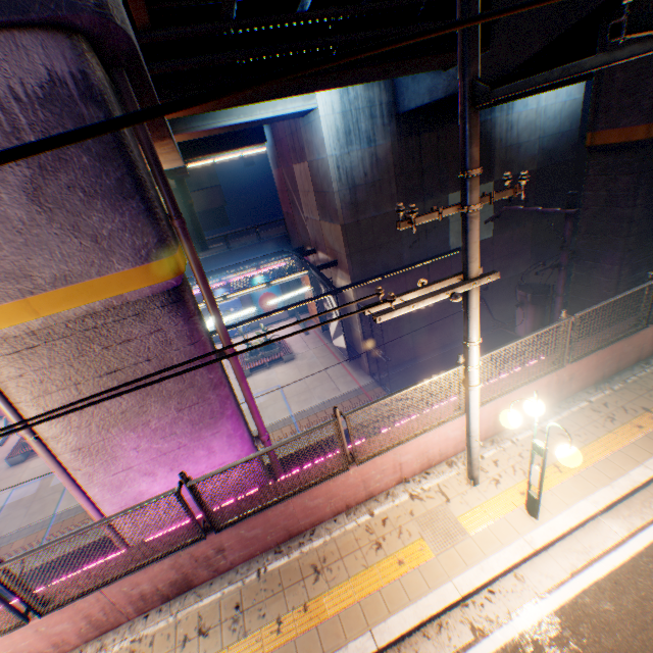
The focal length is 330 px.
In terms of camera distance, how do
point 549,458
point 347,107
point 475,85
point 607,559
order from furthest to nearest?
point 347,107 → point 549,458 → point 607,559 → point 475,85

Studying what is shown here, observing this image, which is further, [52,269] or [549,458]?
[549,458]

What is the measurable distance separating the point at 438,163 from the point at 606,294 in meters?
10.2

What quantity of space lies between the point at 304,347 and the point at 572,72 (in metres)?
22.5

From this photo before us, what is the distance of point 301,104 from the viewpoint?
13352mm

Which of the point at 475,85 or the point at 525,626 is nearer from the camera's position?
the point at 475,85

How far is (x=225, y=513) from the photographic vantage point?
5164 mm

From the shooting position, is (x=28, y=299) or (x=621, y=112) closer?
(x=28, y=299)

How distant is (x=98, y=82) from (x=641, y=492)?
34.0 ft

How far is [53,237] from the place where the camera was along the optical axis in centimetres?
445

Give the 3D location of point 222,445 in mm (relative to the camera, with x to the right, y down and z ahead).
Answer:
(-2119, 2432, 6680)

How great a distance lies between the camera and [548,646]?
427 cm

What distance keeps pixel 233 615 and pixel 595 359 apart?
8.66 metres

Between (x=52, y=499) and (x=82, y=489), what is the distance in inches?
563

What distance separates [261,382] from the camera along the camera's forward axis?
21.6 m

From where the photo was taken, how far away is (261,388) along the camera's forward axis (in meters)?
21.0

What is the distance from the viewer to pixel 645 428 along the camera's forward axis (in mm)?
6457

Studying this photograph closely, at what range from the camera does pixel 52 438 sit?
5.50 meters

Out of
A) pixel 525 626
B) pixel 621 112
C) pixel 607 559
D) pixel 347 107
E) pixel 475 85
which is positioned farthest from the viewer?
pixel 347 107

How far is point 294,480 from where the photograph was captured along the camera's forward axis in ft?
19.3

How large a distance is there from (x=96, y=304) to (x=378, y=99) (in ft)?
47.7

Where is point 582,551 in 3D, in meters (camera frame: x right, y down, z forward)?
(3.97, 3.50, 5.07)

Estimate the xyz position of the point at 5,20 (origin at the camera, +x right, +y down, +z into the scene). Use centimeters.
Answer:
(-350, -333, 356)
